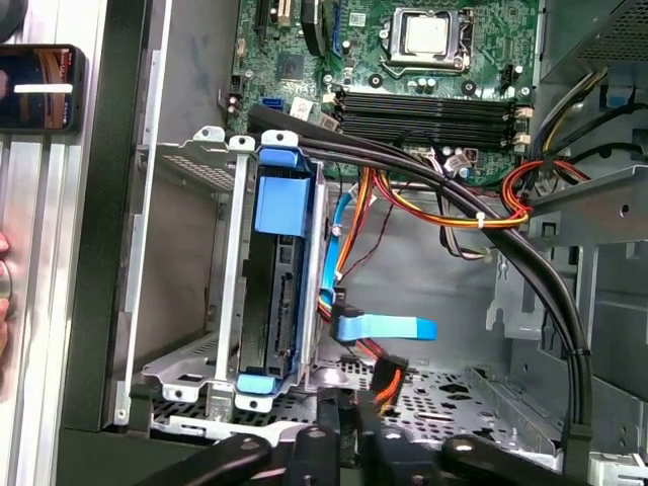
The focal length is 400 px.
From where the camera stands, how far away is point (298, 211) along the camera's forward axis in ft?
0.608

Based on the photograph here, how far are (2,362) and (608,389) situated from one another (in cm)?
46.2

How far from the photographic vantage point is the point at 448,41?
0.318 metres

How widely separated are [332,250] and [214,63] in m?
0.173

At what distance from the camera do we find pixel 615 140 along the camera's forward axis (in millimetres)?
318

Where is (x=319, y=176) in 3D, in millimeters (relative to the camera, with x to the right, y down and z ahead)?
(-2, -35, 199)

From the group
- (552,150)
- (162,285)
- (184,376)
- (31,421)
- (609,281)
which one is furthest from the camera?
(31,421)

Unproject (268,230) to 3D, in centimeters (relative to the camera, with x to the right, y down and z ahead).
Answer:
(-2.6, -0.8, 18.5)

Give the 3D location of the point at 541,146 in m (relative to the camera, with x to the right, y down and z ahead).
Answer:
(0.166, -0.078, 0.304)

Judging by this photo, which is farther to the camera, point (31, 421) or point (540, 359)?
point (31, 421)

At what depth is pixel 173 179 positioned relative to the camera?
251 mm

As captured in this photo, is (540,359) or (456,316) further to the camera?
(456,316)

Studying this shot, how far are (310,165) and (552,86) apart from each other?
9.81 inches

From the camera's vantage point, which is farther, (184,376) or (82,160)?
(82,160)

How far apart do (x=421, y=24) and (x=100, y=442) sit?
0.350m

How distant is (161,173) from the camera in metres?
0.235

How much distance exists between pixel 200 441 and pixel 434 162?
223 mm

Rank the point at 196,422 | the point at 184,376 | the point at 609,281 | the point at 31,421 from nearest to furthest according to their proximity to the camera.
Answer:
the point at 196,422
the point at 184,376
the point at 609,281
the point at 31,421

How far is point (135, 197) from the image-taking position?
18.0 centimetres

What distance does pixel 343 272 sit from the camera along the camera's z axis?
1.109 feet

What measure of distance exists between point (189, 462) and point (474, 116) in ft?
1.004

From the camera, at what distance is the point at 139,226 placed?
0.180 meters

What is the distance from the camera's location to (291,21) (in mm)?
327
